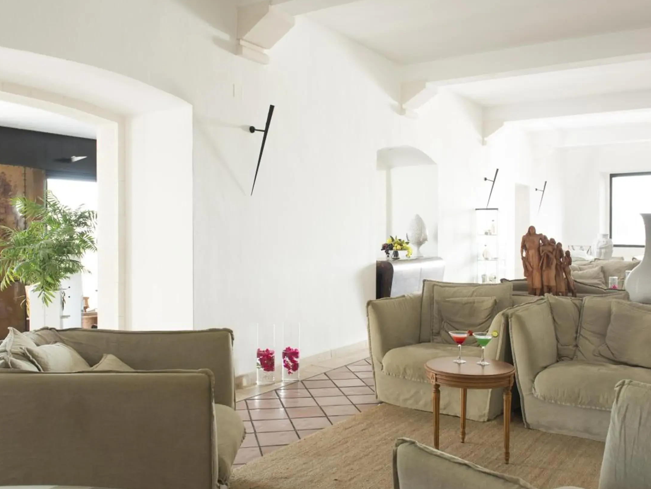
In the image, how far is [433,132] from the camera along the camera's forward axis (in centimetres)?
865

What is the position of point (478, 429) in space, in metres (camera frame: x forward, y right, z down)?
(4.12, 1.01, 1.23)

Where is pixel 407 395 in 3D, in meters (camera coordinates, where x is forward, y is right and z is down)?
(4.57, 0.60, 1.11)

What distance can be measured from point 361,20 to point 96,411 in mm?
5004

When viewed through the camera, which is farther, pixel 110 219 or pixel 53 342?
pixel 110 219

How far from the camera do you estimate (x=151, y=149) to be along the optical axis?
517 centimetres

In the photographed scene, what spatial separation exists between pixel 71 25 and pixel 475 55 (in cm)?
475

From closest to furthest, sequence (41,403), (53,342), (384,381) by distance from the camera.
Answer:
(41,403)
(53,342)
(384,381)

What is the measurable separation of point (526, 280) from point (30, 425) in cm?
404

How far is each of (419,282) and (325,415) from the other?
153 inches

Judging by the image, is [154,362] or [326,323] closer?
[154,362]

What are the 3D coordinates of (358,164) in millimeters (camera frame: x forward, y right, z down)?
(7004, 374, -893)

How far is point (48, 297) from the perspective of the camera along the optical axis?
7.19 metres

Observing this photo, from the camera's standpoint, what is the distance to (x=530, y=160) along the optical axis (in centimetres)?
1272

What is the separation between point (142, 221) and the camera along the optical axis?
5.25m

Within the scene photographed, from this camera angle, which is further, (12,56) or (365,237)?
(365,237)

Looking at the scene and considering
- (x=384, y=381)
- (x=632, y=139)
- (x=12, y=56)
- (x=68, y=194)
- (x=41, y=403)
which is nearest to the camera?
(x=41, y=403)

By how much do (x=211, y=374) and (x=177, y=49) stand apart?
3.12 metres

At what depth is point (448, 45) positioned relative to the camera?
700 centimetres

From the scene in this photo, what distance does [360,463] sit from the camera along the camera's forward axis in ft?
11.6

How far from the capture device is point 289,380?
18.1 feet

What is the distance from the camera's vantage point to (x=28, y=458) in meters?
2.23

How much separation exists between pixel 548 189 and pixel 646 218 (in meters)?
9.12
